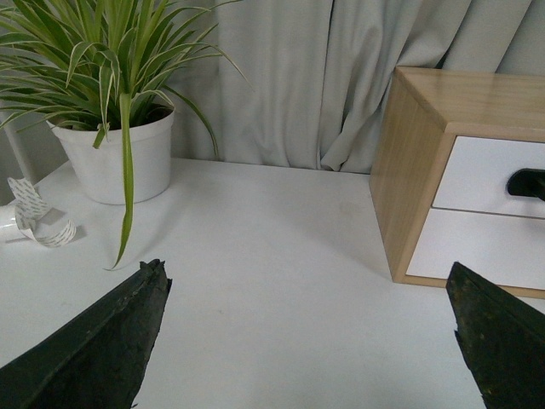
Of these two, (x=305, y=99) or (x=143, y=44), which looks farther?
(x=305, y=99)

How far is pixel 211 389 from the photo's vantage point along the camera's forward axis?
0.299 metres

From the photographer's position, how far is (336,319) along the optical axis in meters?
0.370

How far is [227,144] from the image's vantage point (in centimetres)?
64.7

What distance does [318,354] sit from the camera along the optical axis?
13.15 inches

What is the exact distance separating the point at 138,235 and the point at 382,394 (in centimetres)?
35.0

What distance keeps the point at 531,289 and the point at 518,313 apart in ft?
1.368

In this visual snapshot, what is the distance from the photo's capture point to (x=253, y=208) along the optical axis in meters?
0.540

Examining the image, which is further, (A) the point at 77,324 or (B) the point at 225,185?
(B) the point at 225,185

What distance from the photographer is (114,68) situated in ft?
1.049

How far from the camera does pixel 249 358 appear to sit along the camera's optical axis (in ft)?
1.069

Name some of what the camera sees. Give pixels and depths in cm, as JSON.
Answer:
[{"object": "cabinet", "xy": [417, 162], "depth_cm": 36.9}, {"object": "handle", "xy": [528, 183], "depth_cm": 31.8}]

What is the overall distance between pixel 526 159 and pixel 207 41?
17.96 inches

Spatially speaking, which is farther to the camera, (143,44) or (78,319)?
(143,44)

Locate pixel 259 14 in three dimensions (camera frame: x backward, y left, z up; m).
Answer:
(-0.509, 0.020, 0.293)

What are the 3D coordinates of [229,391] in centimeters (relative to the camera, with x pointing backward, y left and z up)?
(-29.8, 3.8, -16.1)

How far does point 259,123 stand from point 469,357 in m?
0.570

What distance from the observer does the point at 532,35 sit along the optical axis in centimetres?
48.0
